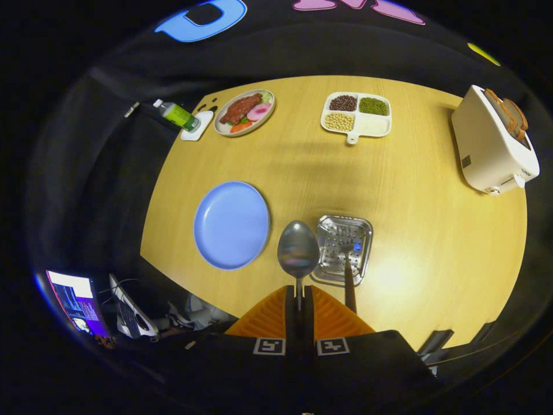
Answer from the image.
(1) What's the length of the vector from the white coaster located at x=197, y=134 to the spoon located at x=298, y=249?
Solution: about 64 cm
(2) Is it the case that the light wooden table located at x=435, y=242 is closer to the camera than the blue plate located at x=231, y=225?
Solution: yes
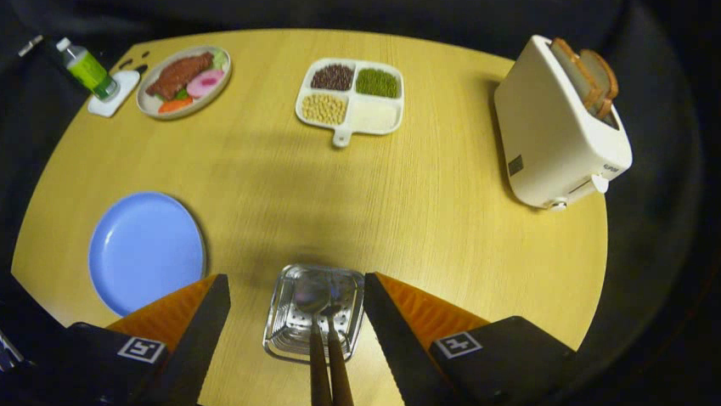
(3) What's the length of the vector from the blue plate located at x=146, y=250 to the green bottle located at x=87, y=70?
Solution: about 46 cm
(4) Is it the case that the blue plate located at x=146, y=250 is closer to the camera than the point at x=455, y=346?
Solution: no
